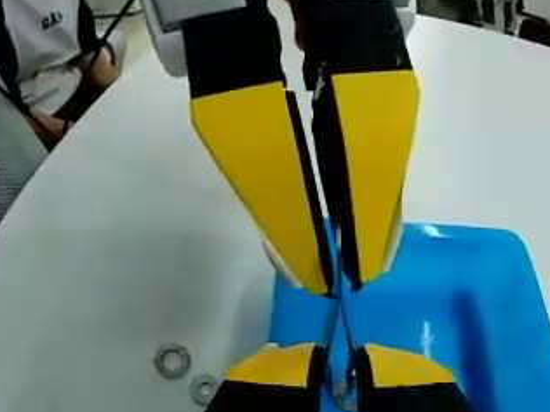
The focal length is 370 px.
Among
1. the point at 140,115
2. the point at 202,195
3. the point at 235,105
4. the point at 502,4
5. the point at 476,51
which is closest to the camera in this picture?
the point at 235,105

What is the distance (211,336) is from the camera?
0.184m

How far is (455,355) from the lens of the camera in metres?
0.166

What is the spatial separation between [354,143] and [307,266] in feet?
0.090

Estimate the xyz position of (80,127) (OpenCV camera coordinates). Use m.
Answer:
(-0.193, -0.071, 0.318)

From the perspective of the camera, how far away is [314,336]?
0.178 m

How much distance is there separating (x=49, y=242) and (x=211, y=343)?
140 mm

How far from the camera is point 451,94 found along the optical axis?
0.360m

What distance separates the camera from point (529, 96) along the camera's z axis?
0.372 m

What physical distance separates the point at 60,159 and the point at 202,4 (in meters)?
0.271

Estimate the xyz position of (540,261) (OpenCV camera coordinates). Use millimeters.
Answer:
(181, 43, 205)

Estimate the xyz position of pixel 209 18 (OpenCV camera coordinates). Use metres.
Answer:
(-0.017, -0.043, 0.078)

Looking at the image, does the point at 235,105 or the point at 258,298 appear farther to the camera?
the point at 258,298

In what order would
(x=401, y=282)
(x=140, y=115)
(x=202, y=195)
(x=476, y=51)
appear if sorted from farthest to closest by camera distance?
1. (x=476, y=51)
2. (x=140, y=115)
3. (x=202, y=195)
4. (x=401, y=282)

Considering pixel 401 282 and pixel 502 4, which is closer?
pixel 401 282

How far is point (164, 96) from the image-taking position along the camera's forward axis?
352 mm

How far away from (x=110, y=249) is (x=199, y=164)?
96 millimetres

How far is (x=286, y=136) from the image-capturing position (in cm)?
7.3

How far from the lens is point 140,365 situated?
0.560 ft

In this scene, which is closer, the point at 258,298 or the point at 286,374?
the point at 286,374

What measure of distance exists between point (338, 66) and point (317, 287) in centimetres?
4.8

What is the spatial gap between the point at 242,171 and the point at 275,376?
0.052m

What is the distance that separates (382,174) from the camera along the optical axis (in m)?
0.074
